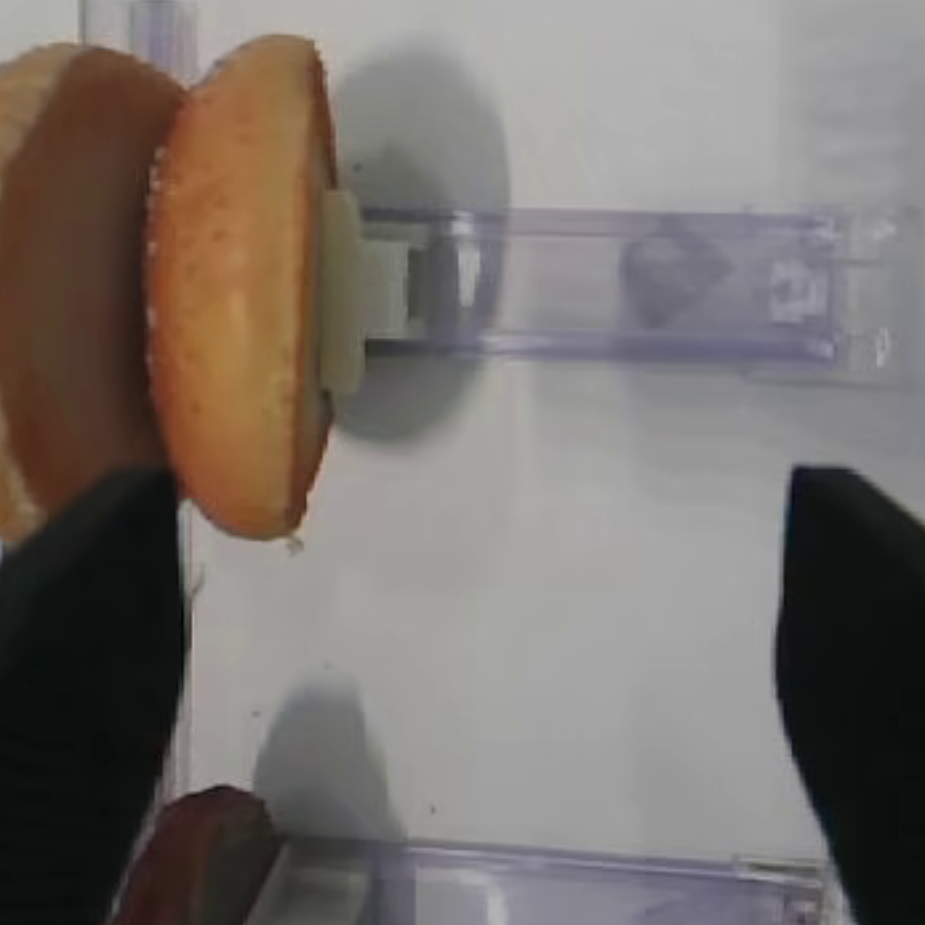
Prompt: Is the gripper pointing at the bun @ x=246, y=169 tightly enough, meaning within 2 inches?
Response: Yes.

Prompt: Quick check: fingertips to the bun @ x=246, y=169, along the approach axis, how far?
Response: It's 4 inches.

